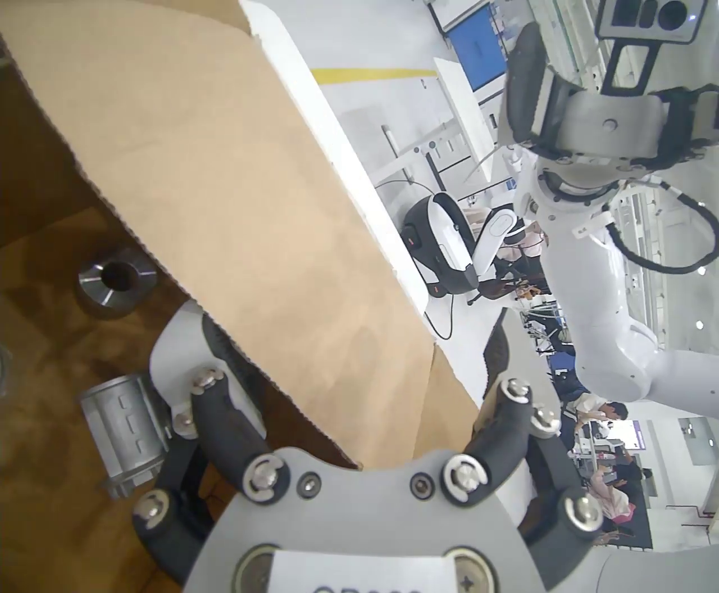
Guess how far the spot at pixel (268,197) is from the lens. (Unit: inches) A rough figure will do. Approximately 5 inches.
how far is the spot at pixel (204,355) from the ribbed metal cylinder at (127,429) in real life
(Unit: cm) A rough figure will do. Straight line: 12 centimetres.
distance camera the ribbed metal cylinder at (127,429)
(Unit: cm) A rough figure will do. Looks like 14 centimetres.
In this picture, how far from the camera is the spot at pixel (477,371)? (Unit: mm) Close to 2501 millimetres.
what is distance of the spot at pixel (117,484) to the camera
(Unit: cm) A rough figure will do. The camera is 13 centimetres from the spot at pixel (117,484).
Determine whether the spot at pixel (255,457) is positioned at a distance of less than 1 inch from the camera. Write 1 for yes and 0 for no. 0
